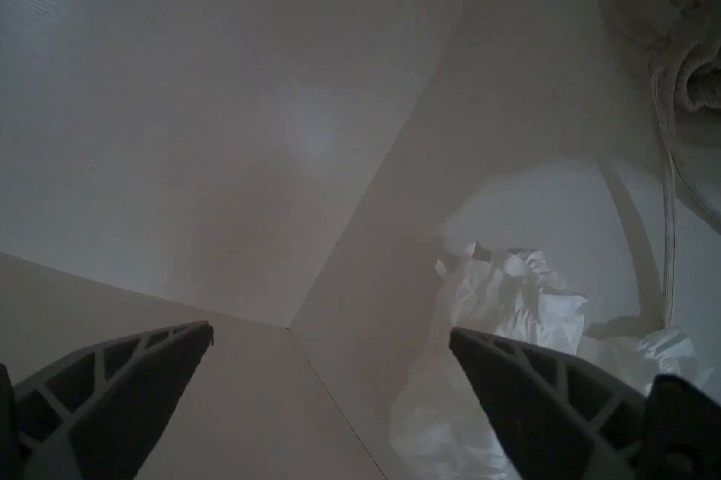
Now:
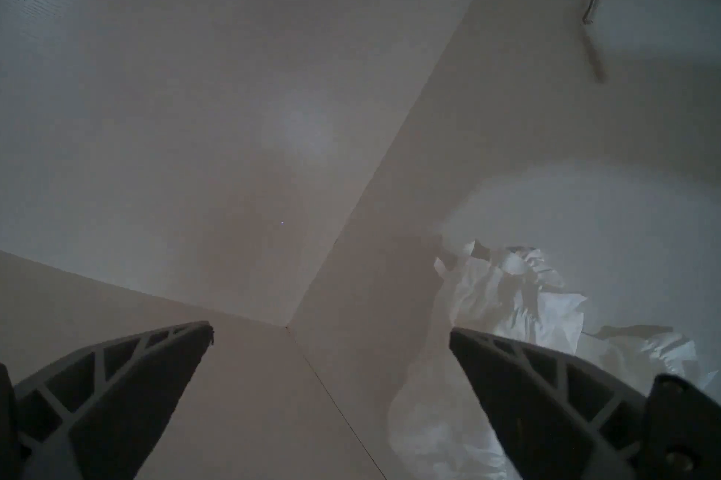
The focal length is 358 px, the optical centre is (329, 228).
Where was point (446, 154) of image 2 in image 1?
[447, 155]
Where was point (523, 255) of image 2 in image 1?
[524, 257]
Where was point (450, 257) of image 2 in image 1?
[451, 258]
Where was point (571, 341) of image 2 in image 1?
[572, 342]
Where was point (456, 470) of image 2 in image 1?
[457, 471]
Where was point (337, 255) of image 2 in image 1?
[338, 256]
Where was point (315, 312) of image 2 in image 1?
[316, 313]
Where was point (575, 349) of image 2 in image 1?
[575, 350]
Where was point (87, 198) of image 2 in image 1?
[88, 200]
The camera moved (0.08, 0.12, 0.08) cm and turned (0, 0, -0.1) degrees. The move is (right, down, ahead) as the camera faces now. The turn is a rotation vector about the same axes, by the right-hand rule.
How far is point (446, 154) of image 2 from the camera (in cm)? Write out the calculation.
Same point in image 1: (447, 155)
Lens distortion: small
Without the rotation = (447, 155) rotated by (0, 0, 0.1) degrees = (447, 155)
Parallax in x = 447 - 446 = 1 px, too small to triangulate
Depth by eye ≈ 42.8 cm
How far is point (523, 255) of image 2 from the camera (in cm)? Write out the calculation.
Same point in image 1: (524, 257)
Lens distortion: small
Without the rotation = (524, 257) rotated by (0, 0, 0.1) degrees = (524, 257)
Parallax in y = 257 - 255 = 2 px, too small to triangulate
Depth by eye ≈ 31.1 cm
